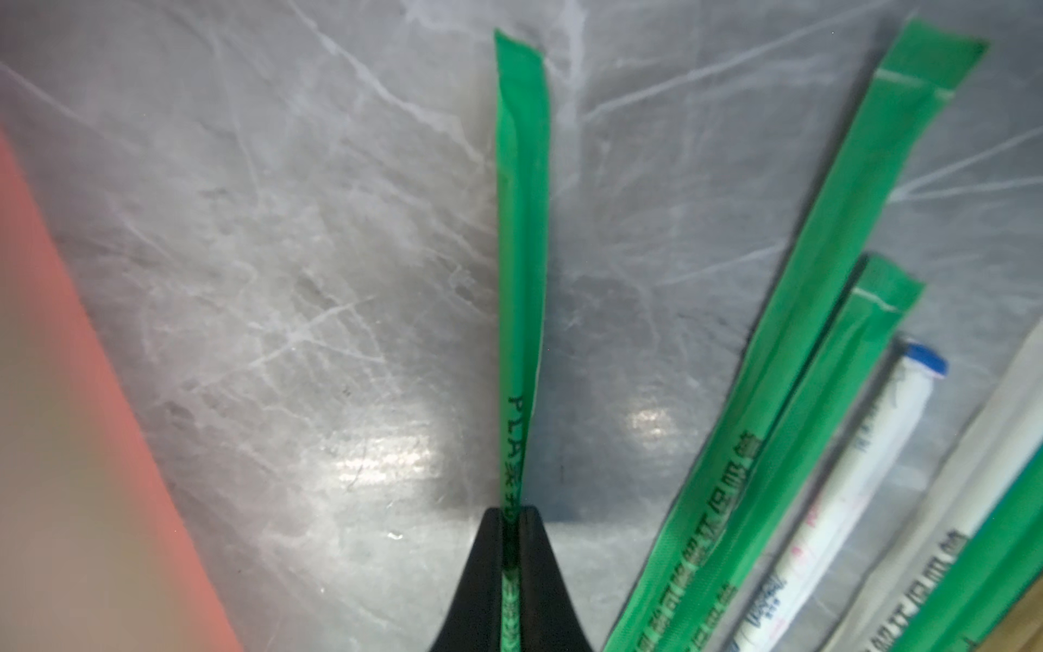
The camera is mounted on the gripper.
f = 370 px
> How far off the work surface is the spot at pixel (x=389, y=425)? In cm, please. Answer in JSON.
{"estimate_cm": 0.0}
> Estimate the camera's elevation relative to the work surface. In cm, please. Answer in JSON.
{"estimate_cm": 8.6}
